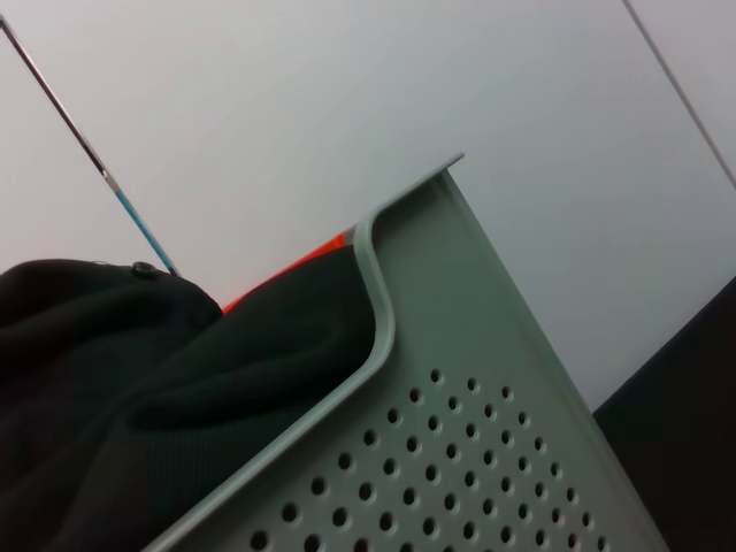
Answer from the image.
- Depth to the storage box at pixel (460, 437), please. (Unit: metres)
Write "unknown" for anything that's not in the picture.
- 0.216 m
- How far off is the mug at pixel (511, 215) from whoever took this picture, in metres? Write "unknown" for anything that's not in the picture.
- unknown
